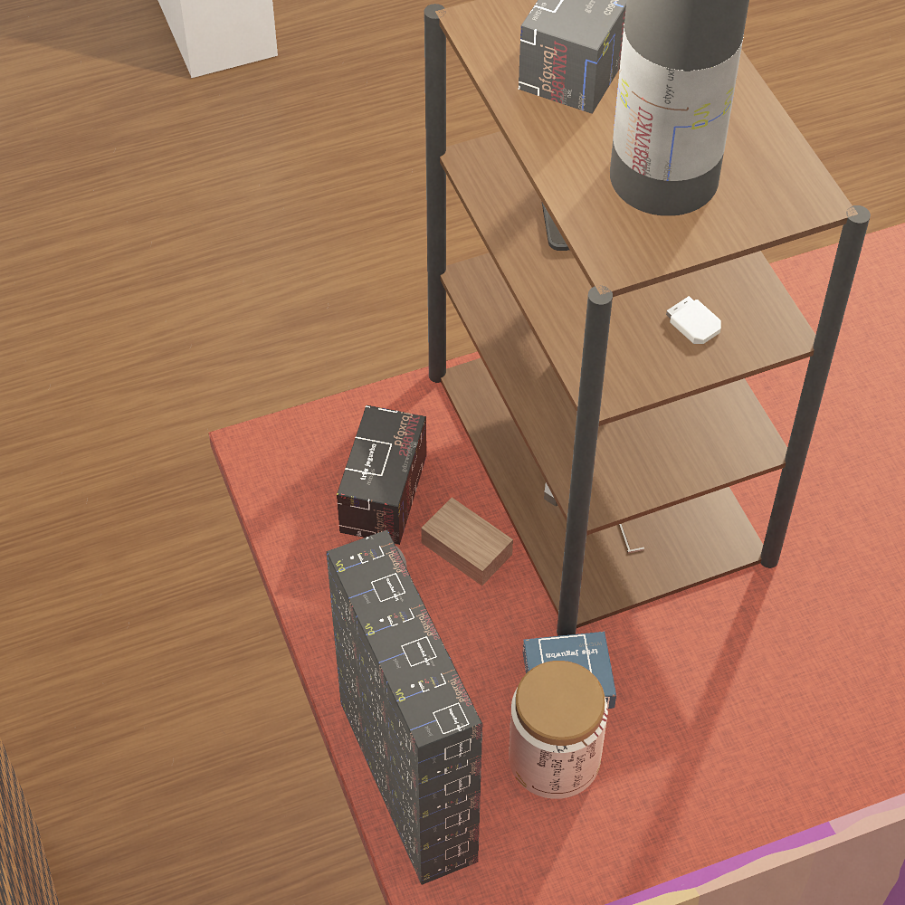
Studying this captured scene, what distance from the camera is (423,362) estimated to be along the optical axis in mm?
3058

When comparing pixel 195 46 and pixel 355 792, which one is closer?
pixel 355 792

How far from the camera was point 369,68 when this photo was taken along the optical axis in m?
3.448

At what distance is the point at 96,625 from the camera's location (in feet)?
9.105

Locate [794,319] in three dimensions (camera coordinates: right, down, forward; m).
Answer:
(0.298, -0.116, 1.666)

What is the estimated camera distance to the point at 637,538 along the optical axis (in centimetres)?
193.5

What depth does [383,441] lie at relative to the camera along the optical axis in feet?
6.324

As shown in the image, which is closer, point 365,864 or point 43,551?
point 365,864

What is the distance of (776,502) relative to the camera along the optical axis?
183.8 cm

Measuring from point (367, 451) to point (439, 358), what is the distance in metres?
0.161

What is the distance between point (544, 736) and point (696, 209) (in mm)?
487

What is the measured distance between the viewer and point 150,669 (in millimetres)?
2734

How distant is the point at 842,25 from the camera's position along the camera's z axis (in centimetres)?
351.6

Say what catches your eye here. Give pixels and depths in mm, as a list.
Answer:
- jar (557, 729): 1685 mm
- box (406, 706): 1526 mm

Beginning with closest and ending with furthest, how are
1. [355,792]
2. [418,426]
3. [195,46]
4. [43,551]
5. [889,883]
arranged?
[889,883], [355,792], [418,426], [43,551], [195,46]

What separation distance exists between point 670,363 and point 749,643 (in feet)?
1.211

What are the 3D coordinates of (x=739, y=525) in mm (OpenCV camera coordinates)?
(293, 74, 1945)

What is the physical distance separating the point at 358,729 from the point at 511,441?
15.12 inches
